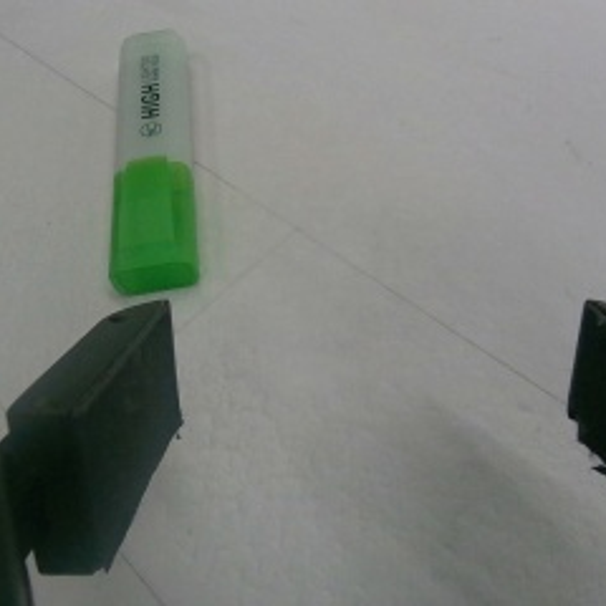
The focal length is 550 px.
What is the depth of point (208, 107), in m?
0.207
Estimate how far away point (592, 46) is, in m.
0.221
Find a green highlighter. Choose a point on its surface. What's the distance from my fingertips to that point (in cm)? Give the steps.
Where the fingertips would meet: pixel (368, 334), depth ≈ 11.2 cm
Green highlighter: pixel (152, 233), depth ≈ 15.3 cm
Forward = object depth − fingertip depth = 15.3 − 11.2 = 4.1 cm
Right of the fingertips ≈ -5.7 cm
Down from the fingertips ≈ -2.6 cm
Straight-line distance = √(forward² + right² + down²) = √(4.1² + (-5.7)² + (-2.6)²) = 7.5 cm
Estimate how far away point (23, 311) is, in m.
0.159
